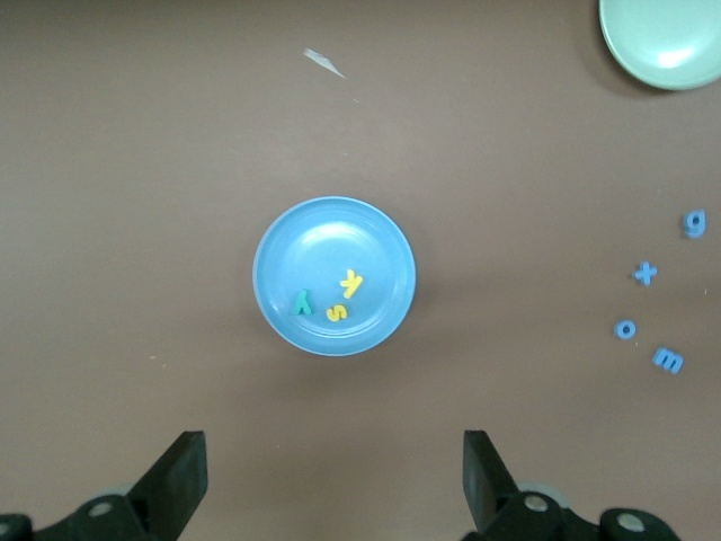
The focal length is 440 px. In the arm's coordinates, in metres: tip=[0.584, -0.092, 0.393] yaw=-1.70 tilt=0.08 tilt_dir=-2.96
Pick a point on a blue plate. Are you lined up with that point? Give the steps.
Blue plate: pixel (329, 237)
Spot straight below the gripper: (347, 273)
Gap right in the image: about -0.022 m
Gap up in the image: about 0.046 m
Image right, in the arm's axes = (cos(yaw), sin(yaw)) = (cos(-1.70), sin(-1.70)) = (-0.129, -0.992)
Image up, in the arm's axes = (-sin(yaw), cos(yaw)) = (0.992, -0.129)
Move = gap right * image right + gap up * image up = -0.022 * (-0.129, -0.992) + 0.046 * (0.992, -0.129) = (0.048, 0.016) m
Target = tip + move = (0.584, -0.092) + (0.048, 0.016) = (0.632, -0.076) m
Distance to move = sqrt(0.048^2 + 0.016^2) = 0.051 m
Lined up (within 0.02 m)? 0.051 >= 0.02, so no
